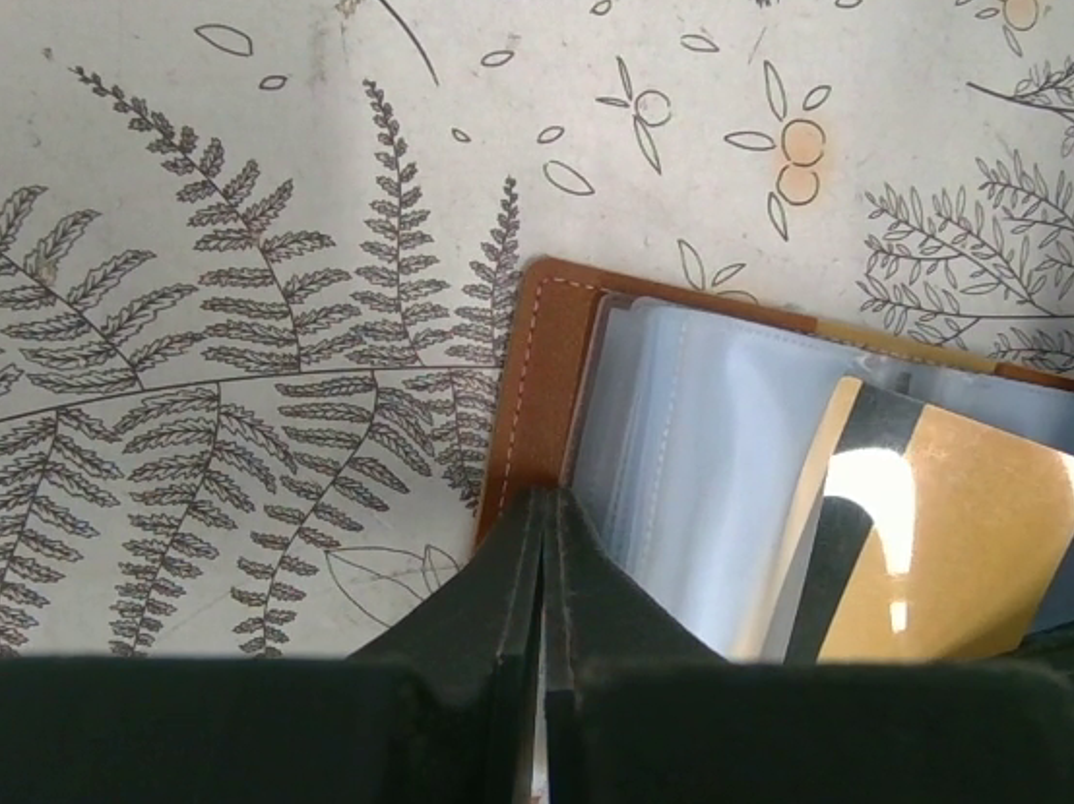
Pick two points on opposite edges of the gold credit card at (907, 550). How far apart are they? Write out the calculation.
Physical size ≈ 5.1 cm
Endpoints: (793, 512), (1041, 595)
Apparent size = √((1041 - 793)² + (595 - 512)²) = 262 px
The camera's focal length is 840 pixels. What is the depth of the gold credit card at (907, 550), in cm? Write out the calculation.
Distance = focal length · physical size / apparent size = 840 · 5.1 / 262 = 16.4 cm
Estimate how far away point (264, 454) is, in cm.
14.0
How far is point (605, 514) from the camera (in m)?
0.151
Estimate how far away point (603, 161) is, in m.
0.150
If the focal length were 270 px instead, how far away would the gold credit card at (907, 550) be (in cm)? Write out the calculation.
Distance = focal length · physical size / apparent size = 270 · 5.1 / 262 = 5.3 cm
